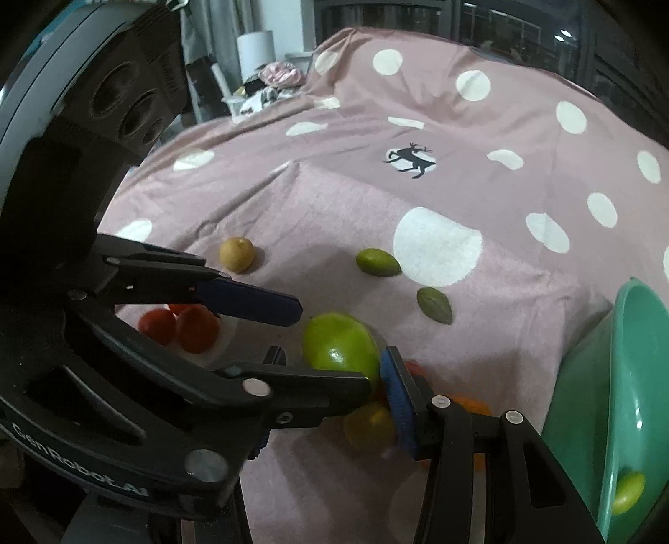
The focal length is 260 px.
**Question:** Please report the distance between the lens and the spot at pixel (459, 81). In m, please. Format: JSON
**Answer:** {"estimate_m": 0.327}

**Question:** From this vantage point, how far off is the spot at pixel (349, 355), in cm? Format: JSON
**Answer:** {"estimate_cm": 11.8}

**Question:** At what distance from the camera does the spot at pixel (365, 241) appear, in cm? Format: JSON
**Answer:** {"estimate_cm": 20.8}

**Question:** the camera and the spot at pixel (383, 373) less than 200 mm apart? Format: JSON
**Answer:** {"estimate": true}

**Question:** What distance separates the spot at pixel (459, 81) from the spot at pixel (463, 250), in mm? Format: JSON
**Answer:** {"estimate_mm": 415}

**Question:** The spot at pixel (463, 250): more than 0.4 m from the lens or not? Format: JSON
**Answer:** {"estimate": false}

